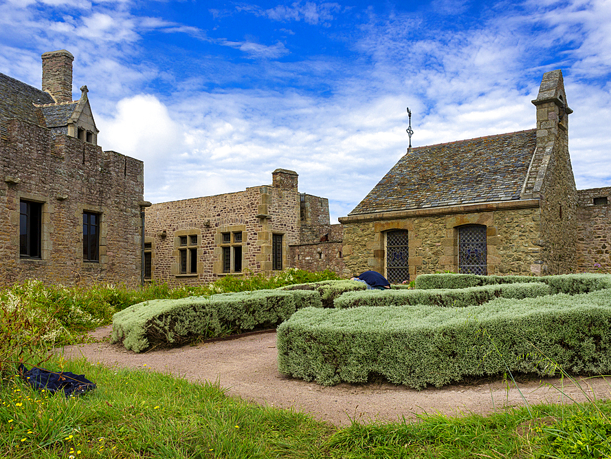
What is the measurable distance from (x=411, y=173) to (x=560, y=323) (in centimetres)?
1460

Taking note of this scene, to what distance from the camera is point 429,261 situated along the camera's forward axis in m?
16.6

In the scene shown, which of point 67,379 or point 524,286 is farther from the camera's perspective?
point 524,286

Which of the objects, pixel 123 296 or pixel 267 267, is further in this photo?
pixel 267 267

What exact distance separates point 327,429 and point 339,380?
153cm

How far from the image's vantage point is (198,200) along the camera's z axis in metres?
24.6

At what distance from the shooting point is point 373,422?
4226 millimetres

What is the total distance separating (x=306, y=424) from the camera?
13.9 ft

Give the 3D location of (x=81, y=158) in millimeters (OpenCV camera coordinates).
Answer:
(-7214, -2278, 16231)

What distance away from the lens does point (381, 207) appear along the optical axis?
18.2 m

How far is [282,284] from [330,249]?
279 inches

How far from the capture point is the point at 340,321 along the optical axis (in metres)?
6.22

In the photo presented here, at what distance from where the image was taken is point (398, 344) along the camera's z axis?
5417 mm

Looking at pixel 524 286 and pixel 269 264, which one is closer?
pixel 524 286

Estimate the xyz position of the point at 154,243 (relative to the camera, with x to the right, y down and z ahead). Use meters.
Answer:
(-7.90, 0.72, 26.44)

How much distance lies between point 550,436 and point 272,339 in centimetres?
577

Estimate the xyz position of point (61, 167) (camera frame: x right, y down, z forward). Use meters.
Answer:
(-7.49, -1.90, 15.45)

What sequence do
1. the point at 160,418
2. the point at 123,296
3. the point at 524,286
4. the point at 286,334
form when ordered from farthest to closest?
the point at 123,296 > the point at 524,286 > the point at 286,334 > the point at 160,418

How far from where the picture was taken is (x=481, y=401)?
4.57 metres

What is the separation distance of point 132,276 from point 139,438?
15256 mm

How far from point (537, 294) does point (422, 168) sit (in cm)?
1151

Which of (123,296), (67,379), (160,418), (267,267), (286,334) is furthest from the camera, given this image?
(267,267)

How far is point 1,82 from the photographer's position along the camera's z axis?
17.6 m
